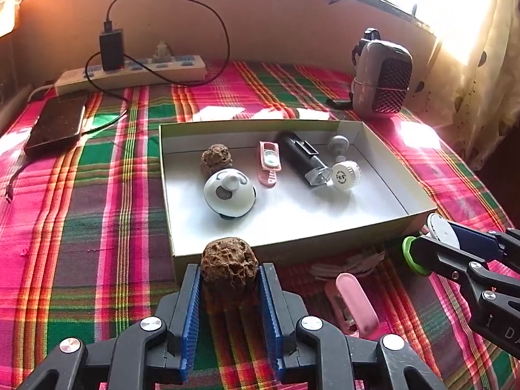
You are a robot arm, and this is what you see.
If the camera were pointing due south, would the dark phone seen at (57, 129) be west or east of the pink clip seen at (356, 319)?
East
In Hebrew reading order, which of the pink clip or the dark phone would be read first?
The pink clip
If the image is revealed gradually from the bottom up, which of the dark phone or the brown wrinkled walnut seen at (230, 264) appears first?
The brown wrinkled walnut
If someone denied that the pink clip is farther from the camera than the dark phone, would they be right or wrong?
Right
